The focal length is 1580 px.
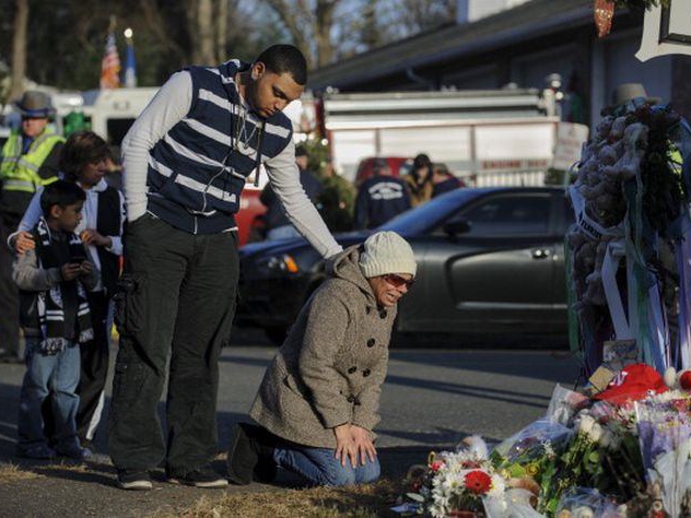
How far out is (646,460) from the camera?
17.7 feet

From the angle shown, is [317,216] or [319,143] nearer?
[317,216]

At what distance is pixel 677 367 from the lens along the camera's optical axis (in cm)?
677

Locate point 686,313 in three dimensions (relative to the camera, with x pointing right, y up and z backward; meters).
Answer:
(1.46, -0.23, -6.74)

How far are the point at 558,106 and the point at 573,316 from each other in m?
18.7

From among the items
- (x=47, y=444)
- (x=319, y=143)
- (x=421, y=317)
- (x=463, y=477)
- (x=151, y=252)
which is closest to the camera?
(x=463, y=477)

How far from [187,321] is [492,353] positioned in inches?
317

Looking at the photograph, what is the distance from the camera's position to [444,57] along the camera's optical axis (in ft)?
100

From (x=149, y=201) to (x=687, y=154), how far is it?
7.75 feet

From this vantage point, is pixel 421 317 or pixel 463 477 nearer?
pixel 463 477

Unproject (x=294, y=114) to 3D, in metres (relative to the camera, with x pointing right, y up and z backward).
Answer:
(-0.67, 1.92, -20.83)

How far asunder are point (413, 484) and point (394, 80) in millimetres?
30853

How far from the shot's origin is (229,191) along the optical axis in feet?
22.4

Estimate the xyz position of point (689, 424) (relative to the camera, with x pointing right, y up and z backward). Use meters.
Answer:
(1.19, -0.57, -5.42)

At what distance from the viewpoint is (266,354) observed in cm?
1421

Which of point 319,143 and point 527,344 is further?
point 319,143

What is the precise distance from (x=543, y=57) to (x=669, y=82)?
5659 mm

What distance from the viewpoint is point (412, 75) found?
32.9 meters

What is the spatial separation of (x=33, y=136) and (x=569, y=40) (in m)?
16.9

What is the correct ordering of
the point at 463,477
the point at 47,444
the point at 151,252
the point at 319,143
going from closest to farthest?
the point at 463,477, the point at 151,252, the point at 47,444, the point at 319,143

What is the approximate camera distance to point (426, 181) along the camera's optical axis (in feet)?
60.4

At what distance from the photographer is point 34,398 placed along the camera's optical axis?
26.6 feet

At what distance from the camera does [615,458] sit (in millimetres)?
5558
